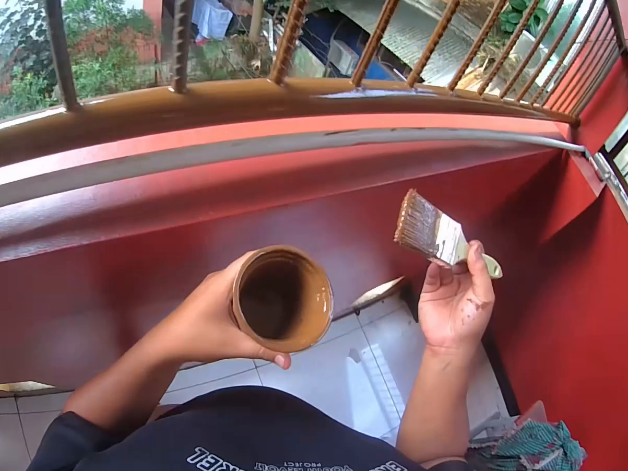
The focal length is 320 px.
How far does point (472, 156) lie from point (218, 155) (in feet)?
1.535

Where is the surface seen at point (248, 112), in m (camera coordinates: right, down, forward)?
(-0.058, -0.114, 0.278)

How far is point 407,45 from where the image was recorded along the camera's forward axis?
5.183 meters

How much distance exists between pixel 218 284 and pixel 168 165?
0.127 metres

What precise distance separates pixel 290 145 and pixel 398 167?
6.94 inches

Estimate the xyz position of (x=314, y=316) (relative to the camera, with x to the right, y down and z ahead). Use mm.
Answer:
(2, 72, 283)

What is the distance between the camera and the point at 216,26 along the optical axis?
5678mm

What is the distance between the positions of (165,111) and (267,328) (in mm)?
233

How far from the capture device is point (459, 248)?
12.11 inches

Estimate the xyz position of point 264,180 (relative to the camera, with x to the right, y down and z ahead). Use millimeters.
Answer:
(-53, -59, 342)

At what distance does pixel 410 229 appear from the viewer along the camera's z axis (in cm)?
28.0

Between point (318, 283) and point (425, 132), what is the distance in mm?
306

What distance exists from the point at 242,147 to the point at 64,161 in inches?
7.40

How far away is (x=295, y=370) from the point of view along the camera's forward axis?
1.437 metres

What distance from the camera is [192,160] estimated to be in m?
0.293

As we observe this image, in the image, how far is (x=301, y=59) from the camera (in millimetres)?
6522

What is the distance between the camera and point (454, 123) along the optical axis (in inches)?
19.82

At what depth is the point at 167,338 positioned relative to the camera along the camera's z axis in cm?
25.7
